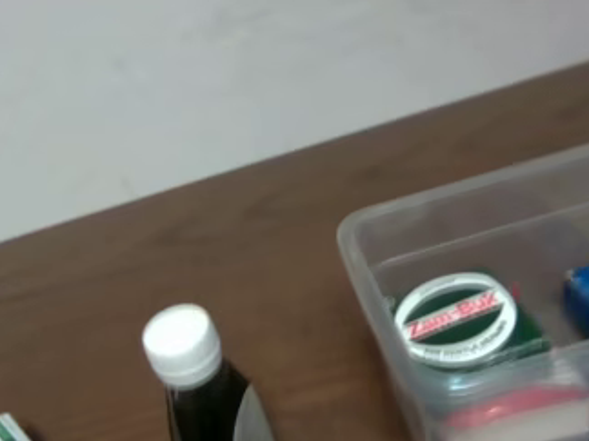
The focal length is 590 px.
Question: Suppose two copies of the white cap at (180, 338) slid sideways at the same speed in opposite directions. Which way, left or right, is the one that exits the photo first going?
Answer: left

Question: In top-left-origin pixel coordinates, is the y of the bottle at (220, 431) minus the y of the white cap at (180, 338) positive or negative?
Answer: positive

